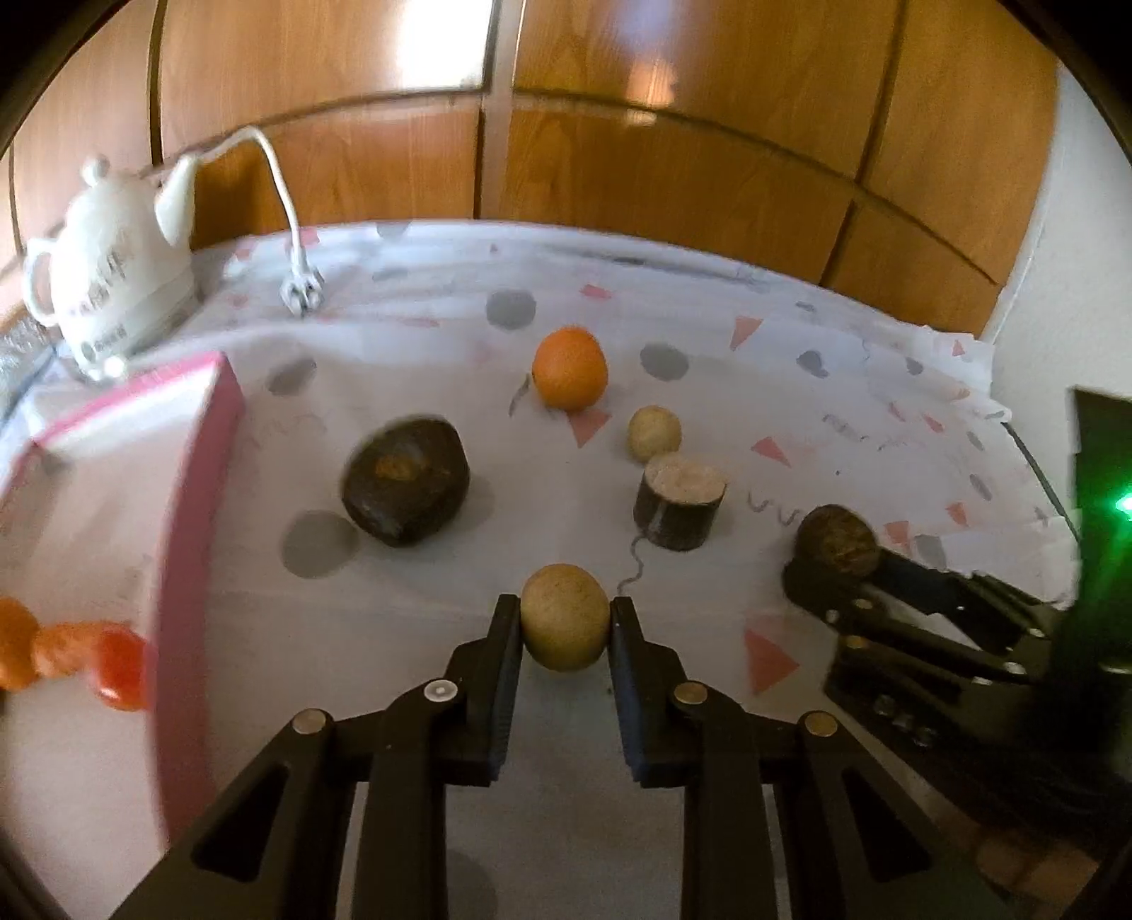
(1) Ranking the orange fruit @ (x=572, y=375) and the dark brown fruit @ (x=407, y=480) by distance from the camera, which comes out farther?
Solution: The orange fruit.
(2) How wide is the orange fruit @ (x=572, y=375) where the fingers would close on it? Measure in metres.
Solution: 0.04 metres.
